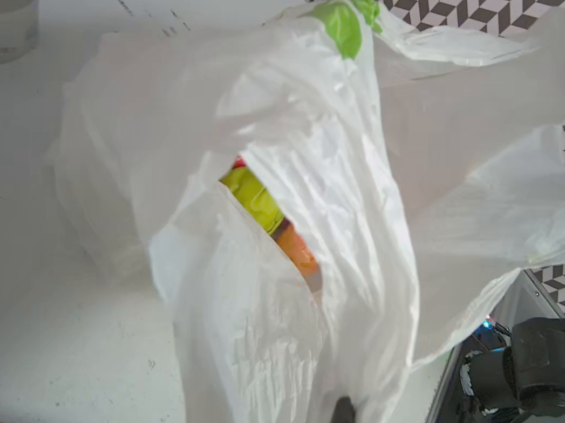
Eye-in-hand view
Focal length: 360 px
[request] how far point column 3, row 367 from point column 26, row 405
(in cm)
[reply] 2.6
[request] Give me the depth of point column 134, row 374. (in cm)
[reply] 28.6
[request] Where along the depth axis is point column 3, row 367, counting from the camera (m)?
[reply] 0.258
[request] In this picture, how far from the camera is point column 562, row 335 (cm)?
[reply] 33.8
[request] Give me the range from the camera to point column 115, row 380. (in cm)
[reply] 28.0
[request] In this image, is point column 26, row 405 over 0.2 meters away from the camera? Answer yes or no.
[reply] yes
